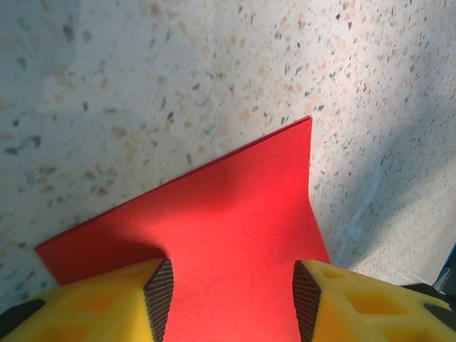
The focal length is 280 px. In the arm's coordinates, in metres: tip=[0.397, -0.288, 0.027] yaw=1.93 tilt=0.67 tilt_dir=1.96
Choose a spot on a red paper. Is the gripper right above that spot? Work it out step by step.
Red paper: pixel (233, 224)
Where the gripper would land: (210, 251)
Error right in the picture ≈ 0.010 m
Error up in the picture ≈ 0.008 m
Picture right, in the arm's axes = (cos(yaw), sin(yaw)) = (cos(1.93), sin(1.93)) = (-0.352, 0.936)
Picture up, in the arm's axes = (-sin(yaw), cos(yaw)) = (-0.936, -0.352)
Move = error right · picture right + error up · picture up = 0.010 · (-0.352, 0.936) + 0.008 · (-0.936, -0.352) = (-0.011, 0.007) m
Goal = tip + move = (0.397, -0.288) + (-0.011, 0.007) = (0.386, -0.281) m
Length of the move = √((-0.011)² + 0.007²) = 0.013 m
Lined up (within 0.02 m)? 0.013 < 0.02, so yes
